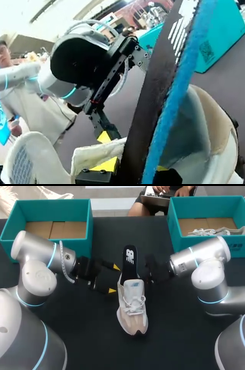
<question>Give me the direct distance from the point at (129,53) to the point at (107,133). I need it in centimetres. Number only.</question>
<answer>10.4</answer>
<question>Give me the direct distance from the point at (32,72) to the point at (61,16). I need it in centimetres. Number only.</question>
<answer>671.0</answer>
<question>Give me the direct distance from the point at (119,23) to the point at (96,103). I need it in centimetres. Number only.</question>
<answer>748.0</answer>
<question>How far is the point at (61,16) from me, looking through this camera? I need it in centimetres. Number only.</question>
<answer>529.3</answer>
